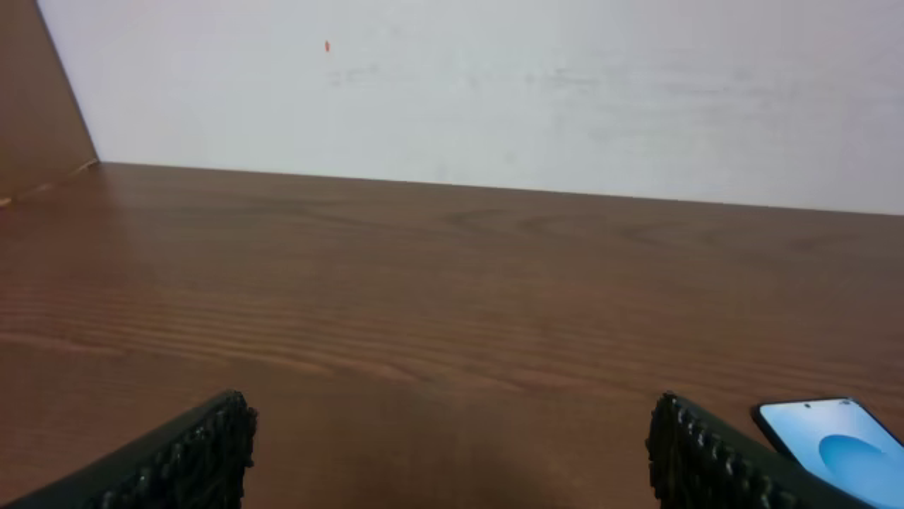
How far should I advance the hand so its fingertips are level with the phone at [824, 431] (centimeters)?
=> 13.7
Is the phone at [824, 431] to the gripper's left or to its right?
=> right
